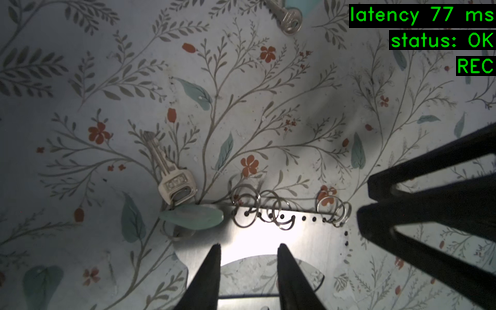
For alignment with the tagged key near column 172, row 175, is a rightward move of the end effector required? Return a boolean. false
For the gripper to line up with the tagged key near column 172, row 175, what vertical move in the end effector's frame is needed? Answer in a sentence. In the eye-in-hand camera, the up/down gap between the gripper's aim and the tagged key near column 172, row 175 is 0.020m up.
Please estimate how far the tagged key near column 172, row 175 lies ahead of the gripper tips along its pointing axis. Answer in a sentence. Projected onto the approach axis, the distance from the fingertips to the tagged key near column 172, row 175 comes to 0.045m.
